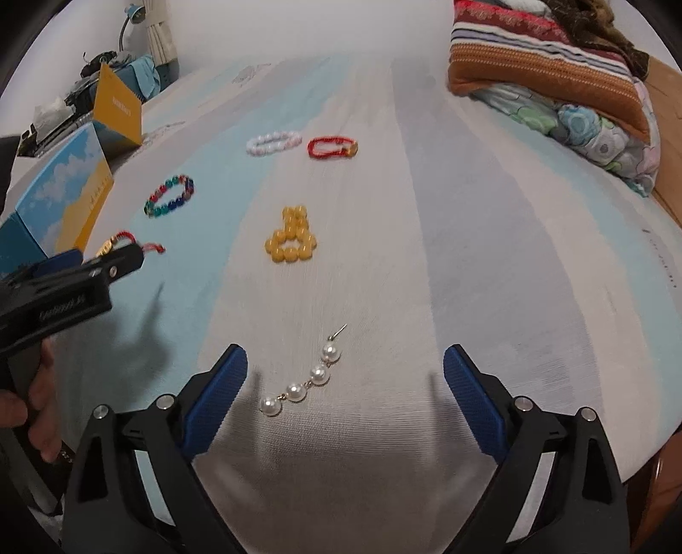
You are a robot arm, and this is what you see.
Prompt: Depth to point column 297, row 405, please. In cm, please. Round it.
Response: Roughly 13 cm

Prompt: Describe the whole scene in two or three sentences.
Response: Several beaded and corded bracelets, along with a short strand of pearl-like beads, are spread out on a striped fabric surface that looks like a bed. Black gripper jaws with blue pads frame the strand at the bottom, and a hand holds part of a similar black device at the left. Folded bedding is piled at the upper right, and an open blue and yellow box stands at the left.

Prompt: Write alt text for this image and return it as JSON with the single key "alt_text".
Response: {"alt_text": "Gripper jaws with blue pads on either side of a strand of pearl-like beads, with colourful bracelets on striped fabric behind it"}

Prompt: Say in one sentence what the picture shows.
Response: A black gripper with blue pads is positioned around a short strand of pearl-like beads on striped fabric, with several colourful bracelets lying beyond it.

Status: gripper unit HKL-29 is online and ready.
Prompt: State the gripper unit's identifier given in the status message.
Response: HKL-29

